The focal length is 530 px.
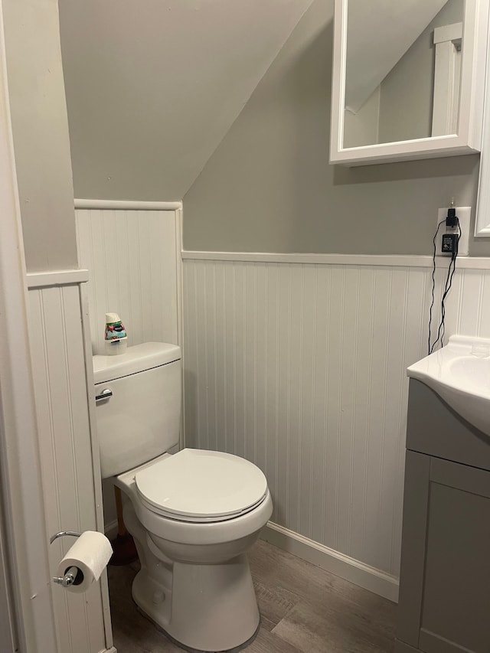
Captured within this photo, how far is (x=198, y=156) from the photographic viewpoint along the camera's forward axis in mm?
2051

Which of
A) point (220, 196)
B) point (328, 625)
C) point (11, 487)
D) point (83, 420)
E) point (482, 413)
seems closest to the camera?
point (11, 487)

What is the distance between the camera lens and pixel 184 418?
2.36 m

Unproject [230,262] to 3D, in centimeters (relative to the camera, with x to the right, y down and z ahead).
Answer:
(-6, -25, 207)

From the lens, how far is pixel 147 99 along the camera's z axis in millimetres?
1704

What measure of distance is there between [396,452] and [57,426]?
3.44 feet

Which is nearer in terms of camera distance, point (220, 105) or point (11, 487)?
point (11, 487)

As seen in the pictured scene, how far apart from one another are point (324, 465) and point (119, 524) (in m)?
0.81

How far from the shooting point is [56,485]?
131 centimetres

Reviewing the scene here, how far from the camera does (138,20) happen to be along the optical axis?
1471 millimetres

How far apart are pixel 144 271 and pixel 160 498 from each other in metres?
0.93

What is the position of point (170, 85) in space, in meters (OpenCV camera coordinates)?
(-0.24, -0.78, 1.71)

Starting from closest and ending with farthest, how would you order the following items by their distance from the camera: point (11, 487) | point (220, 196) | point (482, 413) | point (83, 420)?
point (11, 487) → point (482, 413) → point (83, 420) → point (220, 196)

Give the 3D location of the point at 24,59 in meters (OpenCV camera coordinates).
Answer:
(-0.47, -0.57, 1.13)

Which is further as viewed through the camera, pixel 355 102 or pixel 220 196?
pixel 220 196

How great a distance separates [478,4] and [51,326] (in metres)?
1.33

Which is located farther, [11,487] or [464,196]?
[464,196]

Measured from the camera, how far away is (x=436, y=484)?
48.8 inches

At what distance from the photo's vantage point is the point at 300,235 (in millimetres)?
1855

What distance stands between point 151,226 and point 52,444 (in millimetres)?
1075

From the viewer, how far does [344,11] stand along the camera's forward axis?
1.49 meters

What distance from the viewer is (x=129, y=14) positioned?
4.73 feet

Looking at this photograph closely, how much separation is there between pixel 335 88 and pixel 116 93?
0.66m
